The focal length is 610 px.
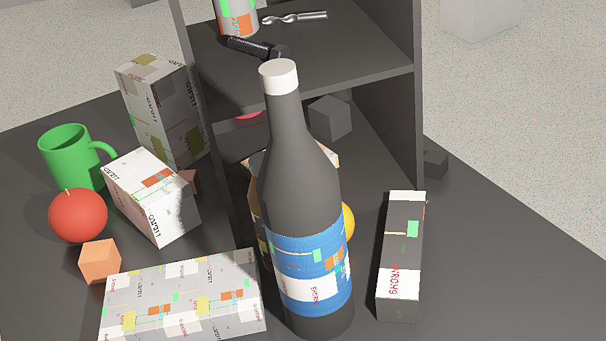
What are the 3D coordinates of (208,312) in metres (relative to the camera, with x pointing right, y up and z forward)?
(-0.098, -0.148, 0.637)

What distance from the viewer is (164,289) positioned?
0.671 metres

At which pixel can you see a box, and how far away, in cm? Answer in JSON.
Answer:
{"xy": [185, 300], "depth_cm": 65.4}

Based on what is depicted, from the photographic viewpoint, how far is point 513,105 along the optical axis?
2186 millimetres

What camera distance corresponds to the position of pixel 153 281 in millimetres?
684

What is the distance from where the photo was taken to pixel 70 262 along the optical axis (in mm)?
785

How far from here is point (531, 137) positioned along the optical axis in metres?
2.026

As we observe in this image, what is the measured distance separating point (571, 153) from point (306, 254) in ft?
5.313

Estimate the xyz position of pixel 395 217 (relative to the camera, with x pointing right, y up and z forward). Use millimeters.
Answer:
(108, -55, 716)

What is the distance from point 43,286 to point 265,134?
0.378m

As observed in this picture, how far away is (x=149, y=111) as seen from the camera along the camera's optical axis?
2.828 feet

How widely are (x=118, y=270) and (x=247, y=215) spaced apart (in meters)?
0.174

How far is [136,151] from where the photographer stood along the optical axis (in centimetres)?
84.4

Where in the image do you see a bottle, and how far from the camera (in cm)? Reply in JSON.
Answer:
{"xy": [302, 214], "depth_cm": 53.1}

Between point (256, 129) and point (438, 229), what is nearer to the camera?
point (438, 229)

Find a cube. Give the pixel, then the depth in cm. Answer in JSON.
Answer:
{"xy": [435, 164], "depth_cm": 80.4}

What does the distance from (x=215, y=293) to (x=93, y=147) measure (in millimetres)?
333

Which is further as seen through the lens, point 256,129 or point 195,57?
point 256,129

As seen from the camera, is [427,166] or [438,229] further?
[427,166]

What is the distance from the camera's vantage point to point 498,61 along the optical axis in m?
2.446
